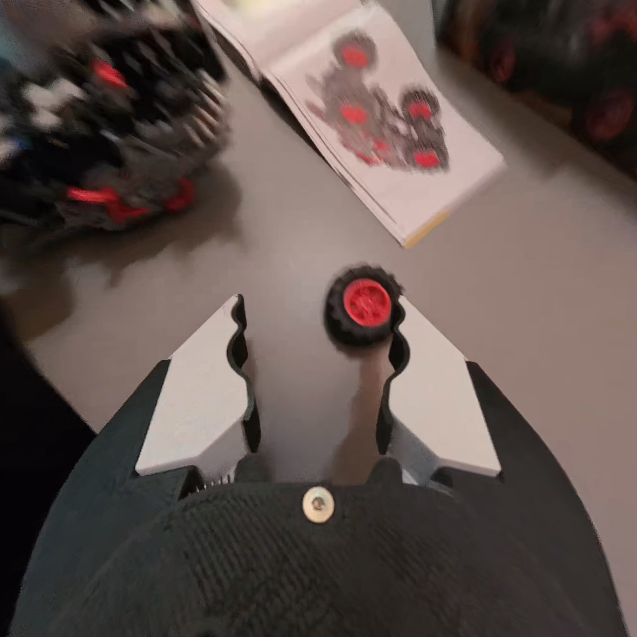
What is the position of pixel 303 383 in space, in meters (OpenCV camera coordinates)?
(-0.010, 0.046, 0.187)

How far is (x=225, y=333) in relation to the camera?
0.327ft

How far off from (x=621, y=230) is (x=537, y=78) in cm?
14.9

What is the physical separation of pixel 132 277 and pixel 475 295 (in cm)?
25.8

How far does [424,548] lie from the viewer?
0.145 feet

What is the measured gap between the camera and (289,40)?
0.234 m

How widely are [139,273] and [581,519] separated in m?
0.241

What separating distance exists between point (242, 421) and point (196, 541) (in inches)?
1.05

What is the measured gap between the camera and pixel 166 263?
0.197 meters

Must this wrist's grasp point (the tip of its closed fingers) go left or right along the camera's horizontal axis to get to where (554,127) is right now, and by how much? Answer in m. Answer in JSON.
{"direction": "right", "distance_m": 0.216}

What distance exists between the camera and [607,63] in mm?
198

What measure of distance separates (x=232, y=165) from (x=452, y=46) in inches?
9.37

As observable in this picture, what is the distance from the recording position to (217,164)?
0.216m

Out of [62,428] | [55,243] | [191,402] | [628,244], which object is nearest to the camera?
[191,402]

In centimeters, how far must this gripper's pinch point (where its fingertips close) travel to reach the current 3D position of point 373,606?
12.7

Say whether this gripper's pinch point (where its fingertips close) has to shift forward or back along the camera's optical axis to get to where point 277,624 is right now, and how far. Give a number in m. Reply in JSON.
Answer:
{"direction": "back", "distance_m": 0.115}

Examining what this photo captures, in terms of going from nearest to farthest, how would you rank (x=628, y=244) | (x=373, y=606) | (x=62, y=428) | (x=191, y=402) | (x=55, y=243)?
(x=373, y=606)
(x=191, y=402)
(x=62, y=428)
(x=55, y=243)
(x=628, y=244)

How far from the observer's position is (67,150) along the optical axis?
0.442 ft

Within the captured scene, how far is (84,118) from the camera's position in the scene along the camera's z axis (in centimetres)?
13.2

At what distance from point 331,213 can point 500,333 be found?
161 millimetres

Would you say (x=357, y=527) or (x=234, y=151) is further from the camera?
(x=234, y=151)

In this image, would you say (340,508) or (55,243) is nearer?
(340,508)

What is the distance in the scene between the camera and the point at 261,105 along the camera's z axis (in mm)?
229

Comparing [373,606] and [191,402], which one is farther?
[191,402]

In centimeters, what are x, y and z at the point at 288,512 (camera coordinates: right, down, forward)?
(-0.5, 3.5, 4.9)

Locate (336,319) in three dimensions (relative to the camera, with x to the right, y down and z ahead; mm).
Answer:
(12, 1, 175)

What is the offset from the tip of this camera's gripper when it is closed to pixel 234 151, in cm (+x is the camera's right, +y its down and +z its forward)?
(-6.9, -12.3, 6.7)
